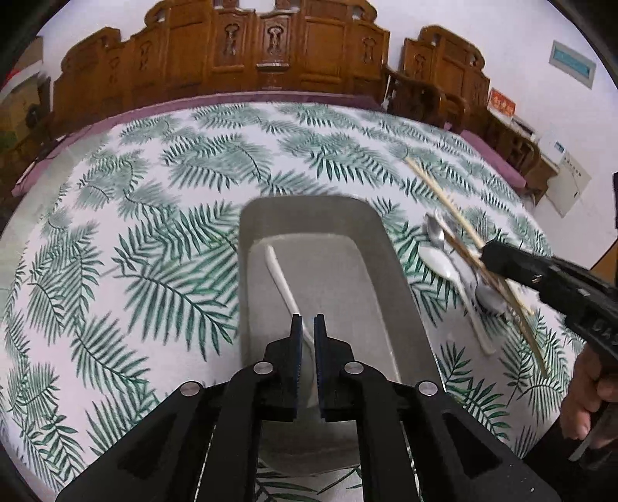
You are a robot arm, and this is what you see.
Is the leaf-patterned desk @ (155, 232) in excess of 0.45 metres from the lens? Reply YES or NO.
=> NO
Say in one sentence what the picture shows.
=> The picture shows black grippers near a table where a grey bin and assorted eating utensils are laid out.
By how much does the camera's distance to the spot at (211, 172) exceed its distance to the grey tray @ (382, 273), in m? No need to be exact. Just the number.
=> 0.10
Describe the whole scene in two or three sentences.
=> A grey bin with a white utensil in it sits on a table covered by a white cloth with green leaves, and more utensils, including spoons and chopsticks, lie to its right. Carved wooden seating stands behind the table against a white wall. Black gripper parts reach in from the bottom, and a hand holds another black device at the right edge.
How far does the spot at (497, 150) lie from the point of view of this shot, in m? No need to be exact. Just the number.
=> 1.02
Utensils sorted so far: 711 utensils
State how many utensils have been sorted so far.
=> So far, 711 utensils have been sorted.
I want the one farther from the camera, the spot at (133, 183) or the spot at (299, 84).
=> spot at (299, 84)
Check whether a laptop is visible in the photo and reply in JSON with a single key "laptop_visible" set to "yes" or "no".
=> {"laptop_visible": "no"}
